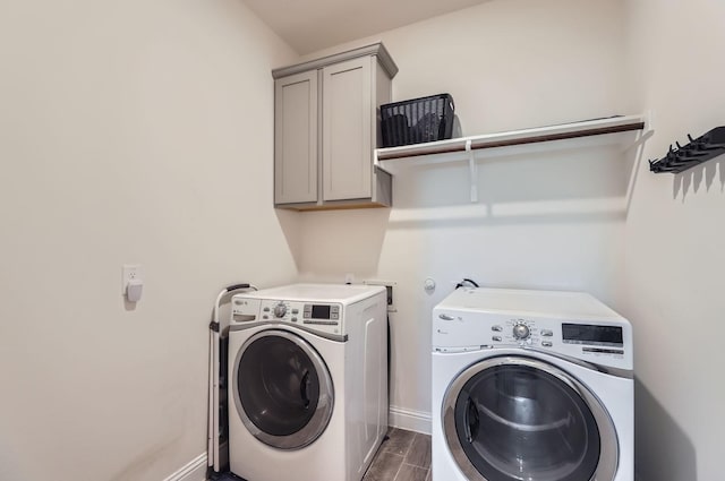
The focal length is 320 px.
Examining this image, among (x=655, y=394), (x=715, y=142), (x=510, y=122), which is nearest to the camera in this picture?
(x=715, y=142)

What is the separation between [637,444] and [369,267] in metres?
1.66

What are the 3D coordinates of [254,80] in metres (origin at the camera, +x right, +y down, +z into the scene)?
(-0.69, -1.02, 2.06)

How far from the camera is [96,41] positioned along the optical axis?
4.11 feet

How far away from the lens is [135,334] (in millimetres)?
1371

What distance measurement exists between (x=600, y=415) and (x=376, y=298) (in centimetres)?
110

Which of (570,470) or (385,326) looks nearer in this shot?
(570,470)

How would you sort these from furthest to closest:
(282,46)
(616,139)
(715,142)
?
1. (282,46)
2. (616,139)
3. (715,142)

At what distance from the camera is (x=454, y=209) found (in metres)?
2.05

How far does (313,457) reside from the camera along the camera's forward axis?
1.48 metres

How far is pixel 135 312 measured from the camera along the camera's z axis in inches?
54.0

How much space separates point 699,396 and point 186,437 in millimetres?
2050

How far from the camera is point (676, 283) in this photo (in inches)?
46.6

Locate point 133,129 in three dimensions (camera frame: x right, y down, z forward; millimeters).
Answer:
(-971, -470, 1371)

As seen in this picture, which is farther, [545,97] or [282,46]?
[282,46]

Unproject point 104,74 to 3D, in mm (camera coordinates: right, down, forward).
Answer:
(-1017, -657, 1278)

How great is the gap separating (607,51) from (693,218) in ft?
3.90

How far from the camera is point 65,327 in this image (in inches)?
45.5

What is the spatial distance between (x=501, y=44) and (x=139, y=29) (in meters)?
1.91

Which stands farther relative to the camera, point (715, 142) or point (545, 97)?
point (545, 97)

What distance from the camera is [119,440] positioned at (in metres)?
1.30

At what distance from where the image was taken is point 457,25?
2.07 metres

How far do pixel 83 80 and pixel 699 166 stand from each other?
2154 millimetres
